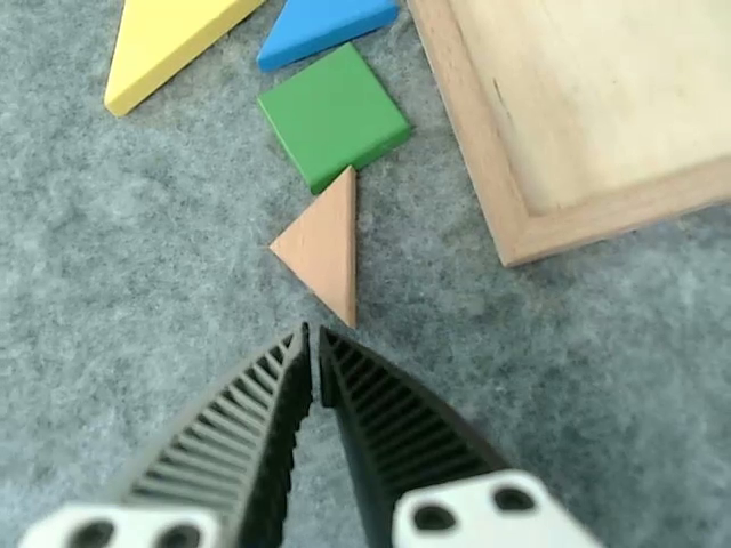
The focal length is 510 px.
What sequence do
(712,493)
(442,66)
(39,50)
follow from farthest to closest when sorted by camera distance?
(39,50) > (442,66) > (712,493)

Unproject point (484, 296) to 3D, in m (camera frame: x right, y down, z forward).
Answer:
(0.035, 0.006, 0.148)

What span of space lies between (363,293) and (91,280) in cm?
8.6

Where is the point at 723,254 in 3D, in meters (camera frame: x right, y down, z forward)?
(0.101, -0.006, 0.145)

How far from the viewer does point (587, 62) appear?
0.16 metres

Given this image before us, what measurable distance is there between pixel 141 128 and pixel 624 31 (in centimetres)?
15.9

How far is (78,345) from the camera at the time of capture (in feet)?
0.52

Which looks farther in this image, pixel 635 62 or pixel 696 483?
pixel 635 62

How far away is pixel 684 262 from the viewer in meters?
0.15

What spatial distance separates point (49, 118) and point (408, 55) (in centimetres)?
12.4

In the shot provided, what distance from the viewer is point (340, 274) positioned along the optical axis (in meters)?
0.14

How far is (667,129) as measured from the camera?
154 mm

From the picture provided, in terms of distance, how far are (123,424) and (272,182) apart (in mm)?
84

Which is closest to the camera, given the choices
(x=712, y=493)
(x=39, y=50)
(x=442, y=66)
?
(x=712, y=493)

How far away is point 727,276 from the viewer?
0.470 feet

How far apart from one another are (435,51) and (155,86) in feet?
0.30

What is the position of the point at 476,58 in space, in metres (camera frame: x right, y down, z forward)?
(0.036, -0.069, 0.164)

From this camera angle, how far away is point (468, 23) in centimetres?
16.8

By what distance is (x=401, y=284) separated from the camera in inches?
5.96

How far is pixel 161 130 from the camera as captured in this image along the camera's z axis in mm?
172

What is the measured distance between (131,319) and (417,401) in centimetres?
10.0

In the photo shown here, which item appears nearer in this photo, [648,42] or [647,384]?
[647,384]
